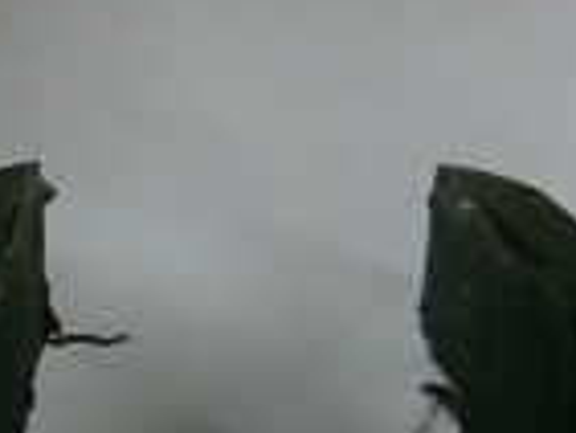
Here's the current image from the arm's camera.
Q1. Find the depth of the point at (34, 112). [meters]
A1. 0.160 meters

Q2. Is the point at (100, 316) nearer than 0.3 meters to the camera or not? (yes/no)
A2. yes

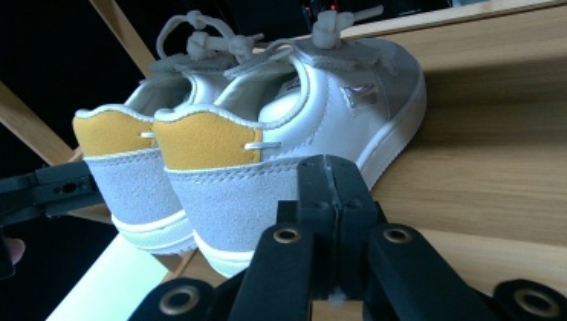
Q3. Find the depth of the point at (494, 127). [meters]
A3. 0.152 meters

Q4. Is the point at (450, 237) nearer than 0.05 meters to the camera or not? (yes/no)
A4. no

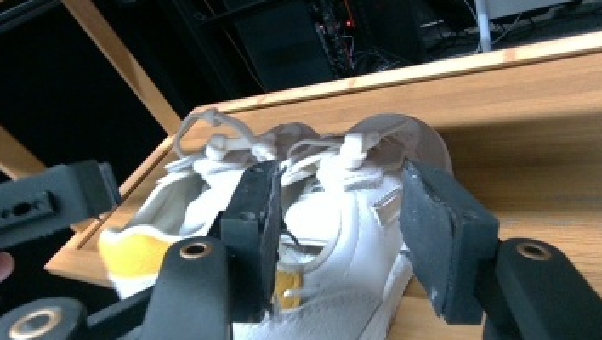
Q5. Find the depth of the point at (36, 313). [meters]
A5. 0.056 meters

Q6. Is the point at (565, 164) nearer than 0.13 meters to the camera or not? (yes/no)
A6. no

